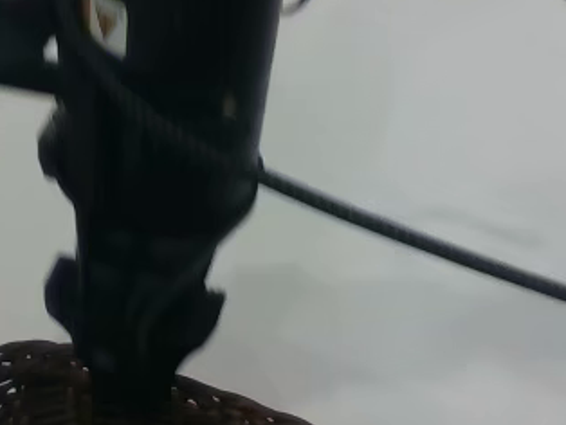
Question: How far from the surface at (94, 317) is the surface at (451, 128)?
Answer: approximately 38.2 centimetres

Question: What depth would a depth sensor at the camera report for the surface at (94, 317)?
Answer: approximately 40.2 centimetres

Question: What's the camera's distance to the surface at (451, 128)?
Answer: approximately 72.6 centimetres

